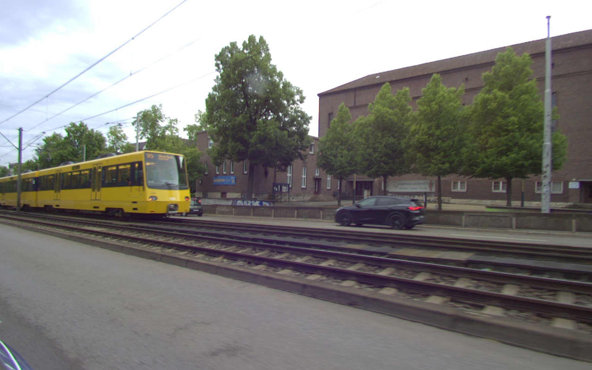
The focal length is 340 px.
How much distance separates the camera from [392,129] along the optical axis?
29737 millimetres

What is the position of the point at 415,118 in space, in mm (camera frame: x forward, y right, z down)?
(28523, 9824, -5286)

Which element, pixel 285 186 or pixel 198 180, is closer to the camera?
pixel 198 180

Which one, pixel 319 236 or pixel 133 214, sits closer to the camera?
pixel 319 236

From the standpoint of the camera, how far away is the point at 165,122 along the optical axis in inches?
1903

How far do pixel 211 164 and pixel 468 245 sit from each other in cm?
2781

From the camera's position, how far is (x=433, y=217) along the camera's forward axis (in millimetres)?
15332

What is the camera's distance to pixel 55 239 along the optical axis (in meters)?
11.5

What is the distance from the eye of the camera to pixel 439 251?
825 centimetres

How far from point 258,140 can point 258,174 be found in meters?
9.20

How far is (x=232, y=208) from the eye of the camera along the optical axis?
2767 cm

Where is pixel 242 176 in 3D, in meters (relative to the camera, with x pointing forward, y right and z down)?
(38.35, -6.02, -0.91)

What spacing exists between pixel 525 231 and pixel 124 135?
5678cm

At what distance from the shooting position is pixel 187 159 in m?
17.1

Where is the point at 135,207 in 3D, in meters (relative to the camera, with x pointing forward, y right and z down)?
(16.47, -7.90, 1.09)

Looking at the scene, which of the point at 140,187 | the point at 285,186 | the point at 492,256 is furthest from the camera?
the point at 285,186

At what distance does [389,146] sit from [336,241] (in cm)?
2061

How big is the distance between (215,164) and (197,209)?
17609 mm

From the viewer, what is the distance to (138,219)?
17.2 metres

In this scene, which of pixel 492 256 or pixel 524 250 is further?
pixel 524 250

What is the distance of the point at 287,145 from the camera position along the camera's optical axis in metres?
29.7

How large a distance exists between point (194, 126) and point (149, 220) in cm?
4015

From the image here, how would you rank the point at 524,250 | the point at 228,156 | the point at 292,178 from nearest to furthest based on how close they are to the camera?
1. the point at 524,250
2. the point at 228,156
3. the point at 292,178
